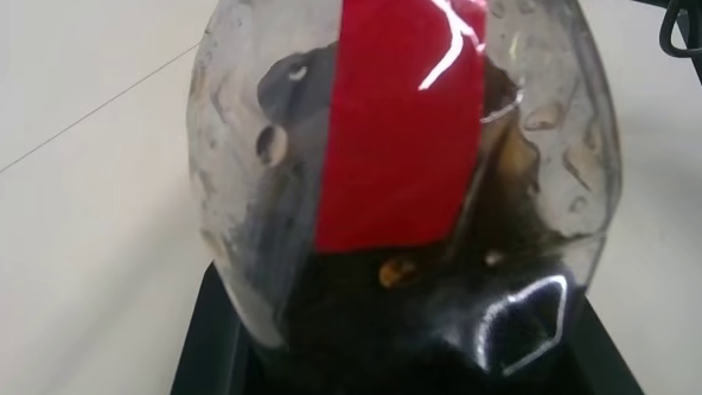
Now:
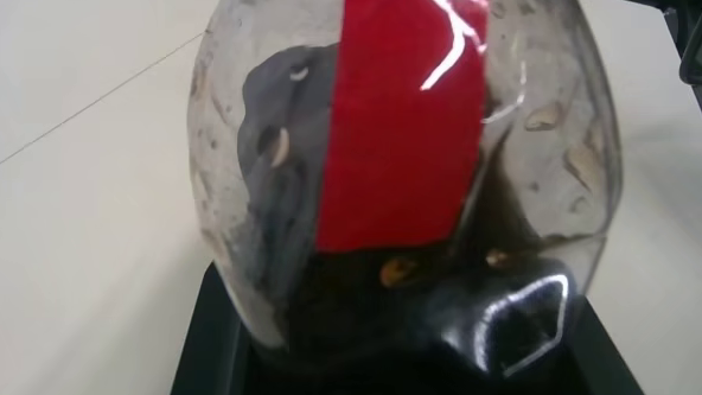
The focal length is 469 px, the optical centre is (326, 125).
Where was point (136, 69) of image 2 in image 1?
[148, 68]
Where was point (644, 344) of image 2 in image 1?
[645, 343]
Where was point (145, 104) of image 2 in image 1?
[156, 103]
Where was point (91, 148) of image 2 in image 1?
[104, 146]
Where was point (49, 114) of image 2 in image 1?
[63, 112]
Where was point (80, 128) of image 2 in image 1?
[93, 126]
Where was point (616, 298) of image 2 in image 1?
[617, 297]
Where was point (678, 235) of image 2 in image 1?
[682, 236]
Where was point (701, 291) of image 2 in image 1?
out of view
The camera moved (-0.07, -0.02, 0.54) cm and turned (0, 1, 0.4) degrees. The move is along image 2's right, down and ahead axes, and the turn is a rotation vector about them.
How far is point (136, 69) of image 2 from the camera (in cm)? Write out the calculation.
In image 1: (148, 68)
Lens distortion: small
With the camera's turn undone = (148, 68) rotated by (0, -1, -0.4) degrees = (138, 69)
Shift in x = 138 - 136 = 2 px, too small to triangulate
Depth ≈ 35.7 cm
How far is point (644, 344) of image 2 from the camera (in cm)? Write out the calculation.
In image 1: (645, 343)
Lens distortion: small
With the camera's turn undone = (645, 343) rotated by (0, -1, -0.4) degrees = (635, 338)
Shift in x = 635 - 644 = -9 px, too small to triangulate
Depth ≈ 20.9 cm
